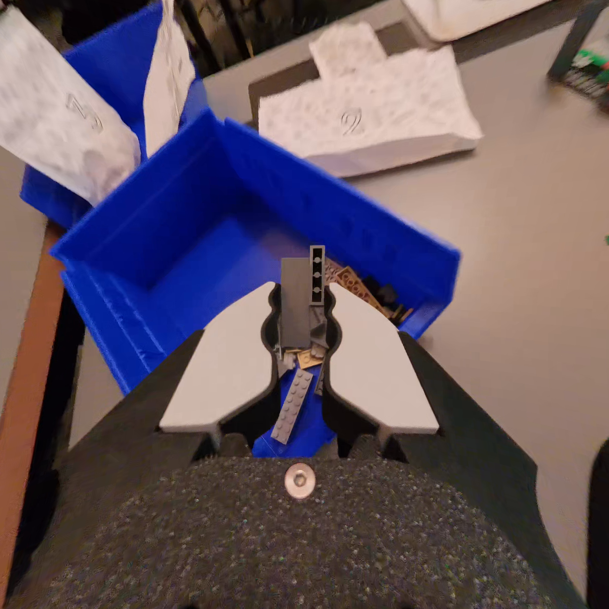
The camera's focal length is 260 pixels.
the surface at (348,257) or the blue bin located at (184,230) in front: The surface at (348,257)
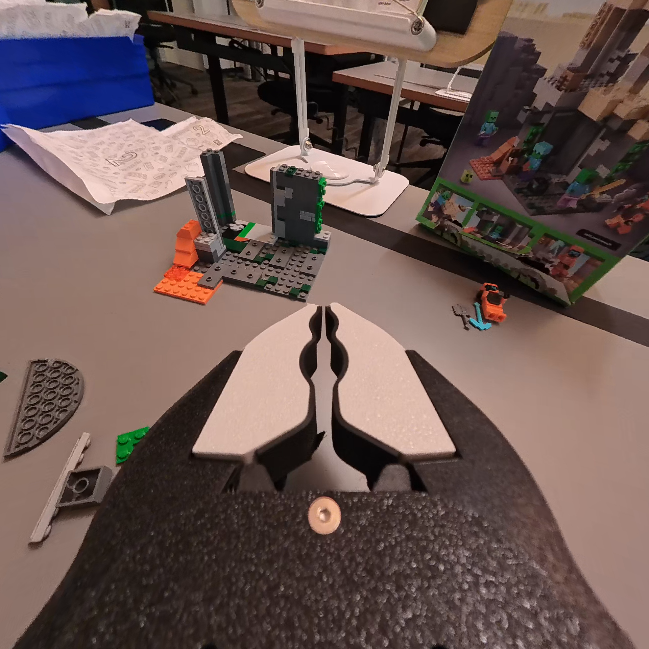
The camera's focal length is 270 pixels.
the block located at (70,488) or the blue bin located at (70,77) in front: The block
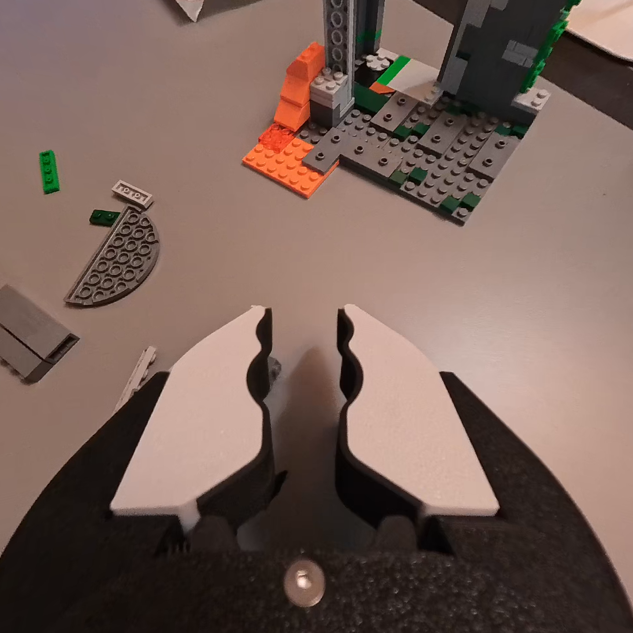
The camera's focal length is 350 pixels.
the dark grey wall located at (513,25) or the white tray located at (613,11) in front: The dark grey wall
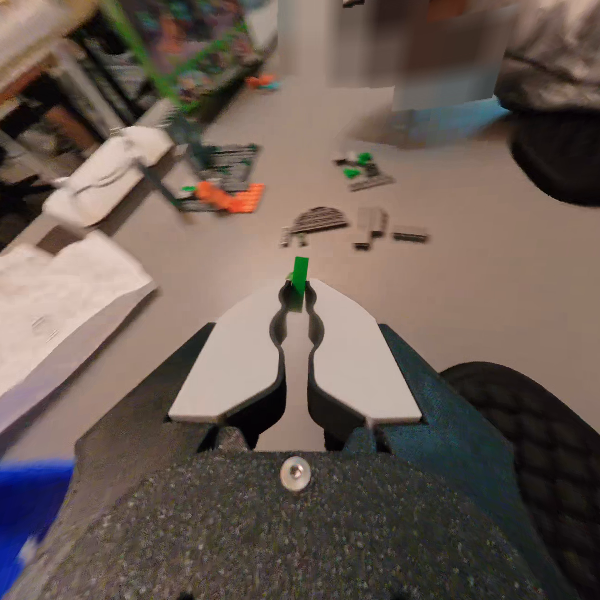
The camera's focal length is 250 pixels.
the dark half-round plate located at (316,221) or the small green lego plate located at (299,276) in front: The small green lego plate
